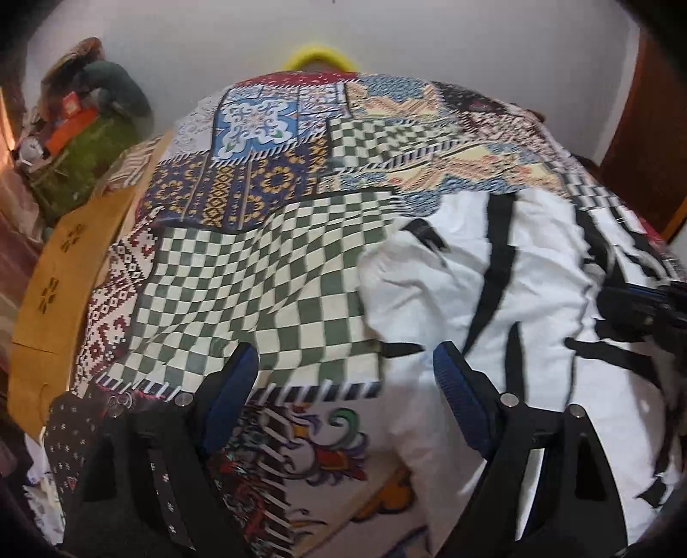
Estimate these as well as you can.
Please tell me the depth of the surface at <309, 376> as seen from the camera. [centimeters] The surface at <309, 376> sits about 13.0cm away.
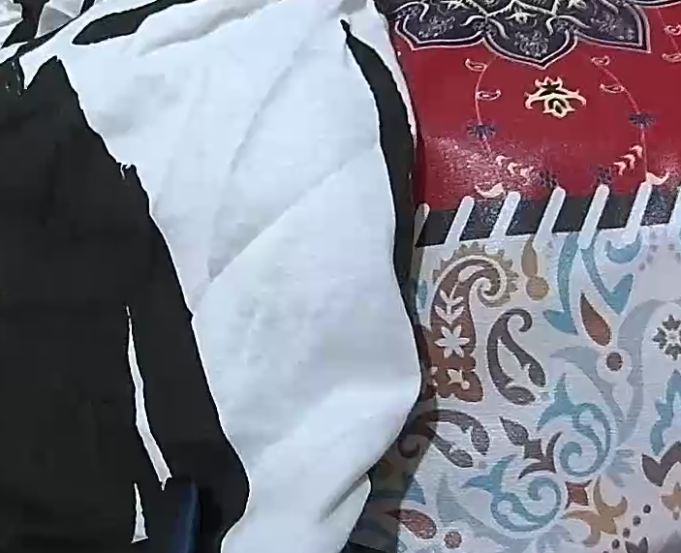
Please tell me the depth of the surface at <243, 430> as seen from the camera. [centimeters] The surface at <243, 430> sits about 10.2cm away.
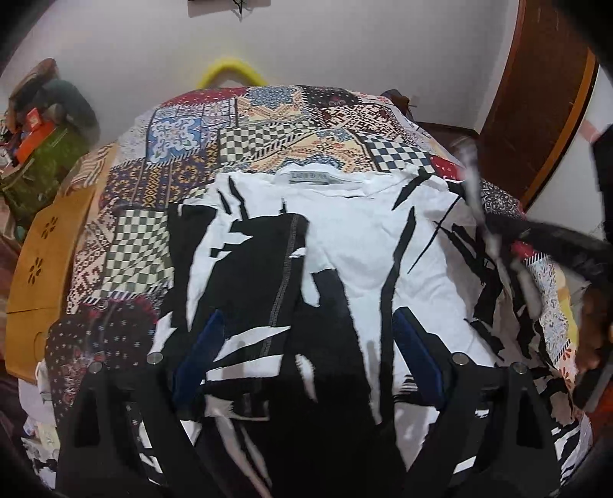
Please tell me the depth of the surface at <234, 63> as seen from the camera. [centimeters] The surface at <234, 63> sits about 93.8cm away.
